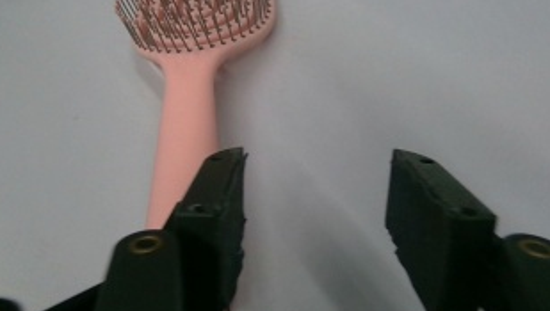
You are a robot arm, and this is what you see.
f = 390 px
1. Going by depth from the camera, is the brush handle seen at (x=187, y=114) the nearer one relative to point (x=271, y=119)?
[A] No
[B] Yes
B
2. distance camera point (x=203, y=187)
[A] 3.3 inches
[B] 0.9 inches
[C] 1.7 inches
A
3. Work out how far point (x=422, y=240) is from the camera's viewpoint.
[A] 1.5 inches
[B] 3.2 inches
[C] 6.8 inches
B
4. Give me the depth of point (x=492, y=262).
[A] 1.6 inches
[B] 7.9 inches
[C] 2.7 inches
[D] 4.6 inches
C
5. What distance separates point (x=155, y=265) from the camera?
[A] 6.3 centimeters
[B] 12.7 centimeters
A
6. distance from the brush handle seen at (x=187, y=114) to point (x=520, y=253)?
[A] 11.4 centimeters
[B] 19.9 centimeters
A
